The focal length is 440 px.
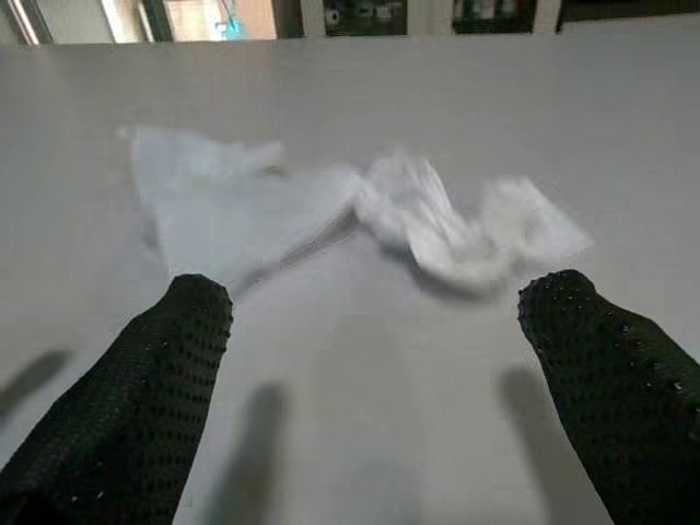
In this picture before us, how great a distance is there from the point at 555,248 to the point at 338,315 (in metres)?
0.09

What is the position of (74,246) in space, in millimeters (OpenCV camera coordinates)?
(-124, -4, 200)

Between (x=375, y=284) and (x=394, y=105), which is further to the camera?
(x=394, y=105)

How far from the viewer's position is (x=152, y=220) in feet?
0.70

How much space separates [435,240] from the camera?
0.16m

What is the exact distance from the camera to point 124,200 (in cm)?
23.1

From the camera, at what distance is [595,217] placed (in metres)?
0.18

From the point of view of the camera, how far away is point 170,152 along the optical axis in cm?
22.7

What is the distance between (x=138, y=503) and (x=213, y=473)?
0.06 metres

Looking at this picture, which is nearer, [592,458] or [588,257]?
[592,458]

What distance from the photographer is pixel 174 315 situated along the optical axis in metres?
0.08

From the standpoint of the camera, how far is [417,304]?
0.15 meters

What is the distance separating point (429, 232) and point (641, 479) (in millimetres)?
105

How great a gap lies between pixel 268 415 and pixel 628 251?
14.0 cm

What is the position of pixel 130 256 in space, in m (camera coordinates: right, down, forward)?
(-0.094, 0.000, 0.190)

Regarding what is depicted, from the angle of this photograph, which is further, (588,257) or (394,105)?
(394,105)

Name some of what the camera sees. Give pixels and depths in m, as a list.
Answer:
- tissue (328, 213): 0.184 m

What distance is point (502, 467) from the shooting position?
0.354 ft
